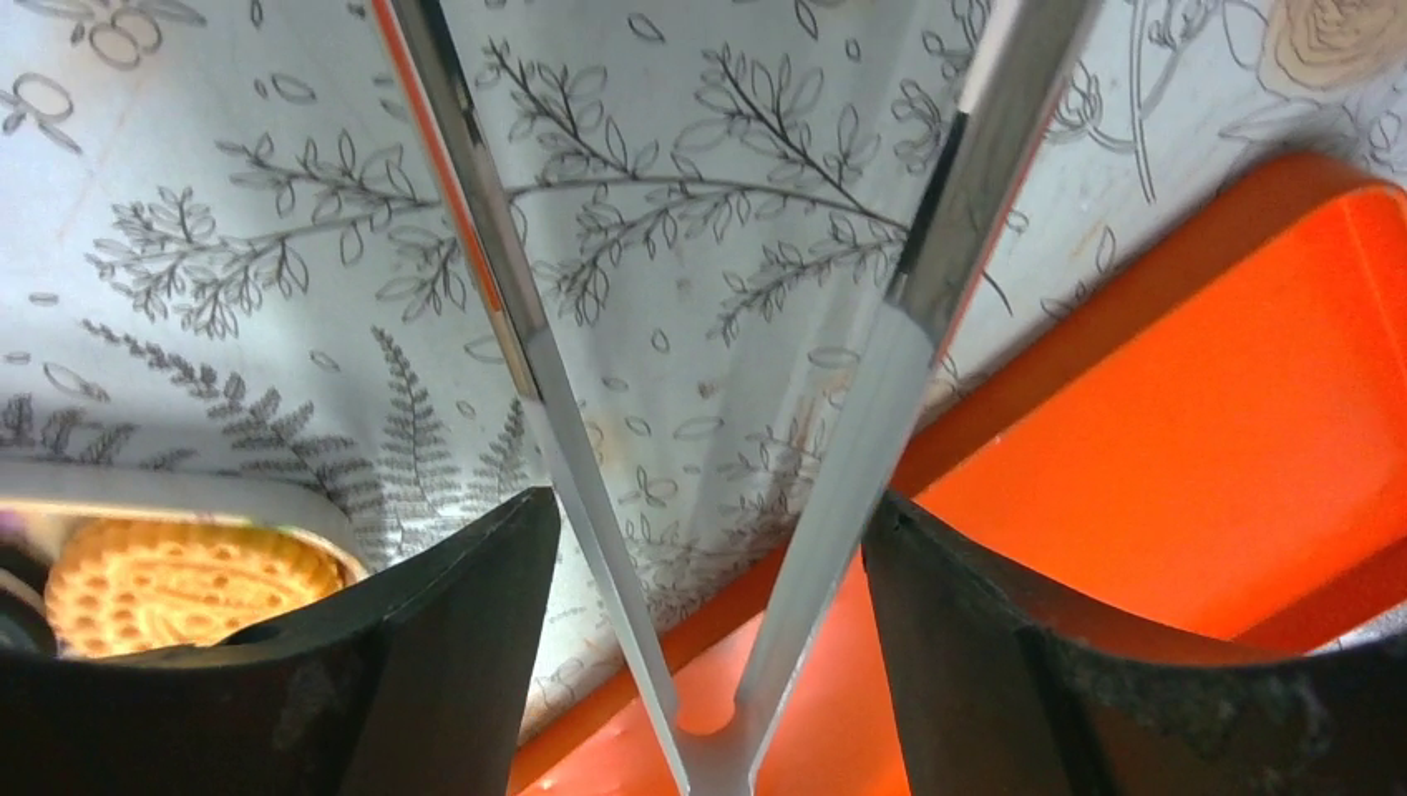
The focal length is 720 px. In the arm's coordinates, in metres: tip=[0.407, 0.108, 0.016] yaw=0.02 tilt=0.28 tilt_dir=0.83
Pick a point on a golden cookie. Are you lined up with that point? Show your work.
Golden cookie: at (158, 584)
Going straight down, the gripper lands at: (696, 456)
Offset right in the picture ≈ -0.104 m
Offset up in the picture ≈ 0.000 m
Picture right, in the arm's axes = (cos(yaw), sin(yaw)) = (cos(0.02), sin(0.02)) = (1.000, 0.020)
Picture up, in the arm's axes = (-sin(yaw), cos(yaw)) = (-0.020, 1.000)
Move = offset right × picture right + offset up × picture up = -0.104 × (1.000, 0.020) + 0.000 × (-0.020, 1.000) = (-0.104, -0.002) m
Goal = tip + move = (0.407, 0.108) + (-0.104, -0.002) = (0.303, 0.106) m
Distance to move = √((-0.104)² + (-0.002)²) = 0.104 m
Lined up (within 0.02 m)? 0.104 ≥ 0.02, so no
